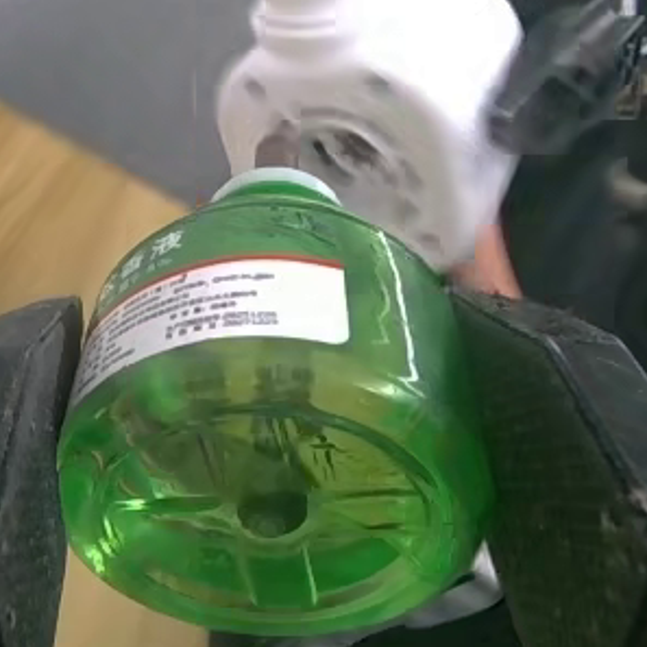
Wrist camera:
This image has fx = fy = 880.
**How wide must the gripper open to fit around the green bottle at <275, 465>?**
It's about 4.1cm across.

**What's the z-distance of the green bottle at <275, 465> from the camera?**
I'd say 8.1cm.

